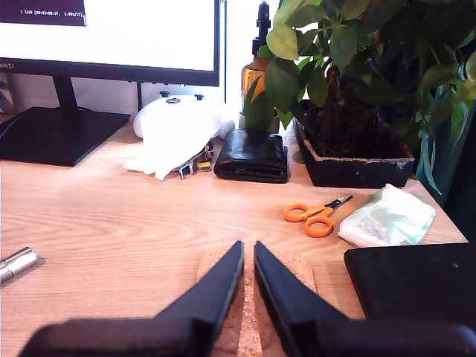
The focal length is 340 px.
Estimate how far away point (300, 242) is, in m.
0.331
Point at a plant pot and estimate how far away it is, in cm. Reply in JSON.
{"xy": [354, 164], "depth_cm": 39.6}
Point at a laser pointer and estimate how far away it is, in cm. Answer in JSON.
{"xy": [15, 264], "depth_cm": 28.2}
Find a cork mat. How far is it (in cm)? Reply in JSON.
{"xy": [297, 268], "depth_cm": 29.5}
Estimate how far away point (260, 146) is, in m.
0.450
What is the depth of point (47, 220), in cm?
35.1
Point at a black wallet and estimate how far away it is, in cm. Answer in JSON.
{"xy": [251, 157], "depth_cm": 42.4}
